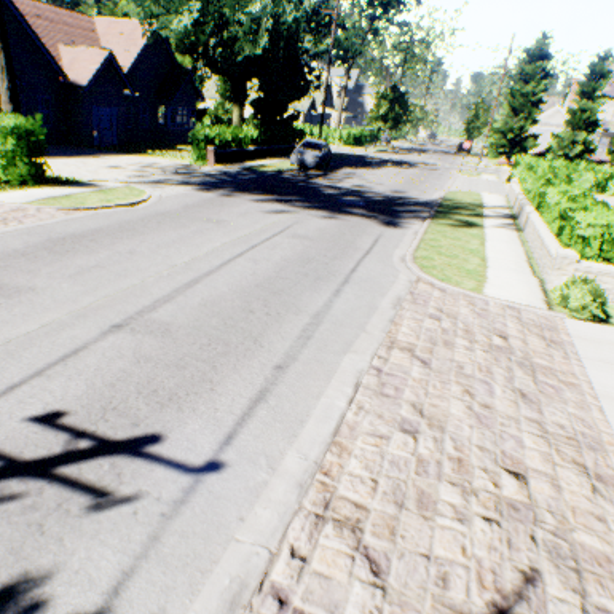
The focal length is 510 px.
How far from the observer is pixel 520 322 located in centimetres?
1022

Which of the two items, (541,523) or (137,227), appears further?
(137,227)

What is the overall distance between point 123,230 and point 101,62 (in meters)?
22.7

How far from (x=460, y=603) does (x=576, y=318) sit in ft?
28.6

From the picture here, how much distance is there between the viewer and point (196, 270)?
431 inches

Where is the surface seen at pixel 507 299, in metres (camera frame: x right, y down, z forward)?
(4.31, -0.10, 11.47)

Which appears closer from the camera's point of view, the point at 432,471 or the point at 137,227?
the point at 432,471

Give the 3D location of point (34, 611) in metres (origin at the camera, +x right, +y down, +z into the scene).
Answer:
(-1.88, 2.10, 3.17)

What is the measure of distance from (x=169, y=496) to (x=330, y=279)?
763 centimetres

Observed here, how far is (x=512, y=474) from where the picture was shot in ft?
17.8

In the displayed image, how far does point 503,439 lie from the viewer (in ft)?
19.9

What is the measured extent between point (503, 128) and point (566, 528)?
193ft

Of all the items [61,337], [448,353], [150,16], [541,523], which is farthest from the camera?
[150,16]

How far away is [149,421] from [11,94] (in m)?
16.5

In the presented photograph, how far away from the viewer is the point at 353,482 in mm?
4962

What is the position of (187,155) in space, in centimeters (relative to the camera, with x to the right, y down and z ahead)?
(-777, -952, 3353)

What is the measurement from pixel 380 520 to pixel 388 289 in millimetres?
7279

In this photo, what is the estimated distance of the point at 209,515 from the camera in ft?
13.9

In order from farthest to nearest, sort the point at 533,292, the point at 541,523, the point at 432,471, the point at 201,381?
the point at 533,292 > the point at 201,381 > the point at 432,471 > the point at 541,523

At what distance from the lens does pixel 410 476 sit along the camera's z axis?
16.9 feet

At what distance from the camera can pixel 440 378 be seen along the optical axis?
7.36 metres

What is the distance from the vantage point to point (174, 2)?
30970 millimetres

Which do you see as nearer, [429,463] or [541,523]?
[541,523]
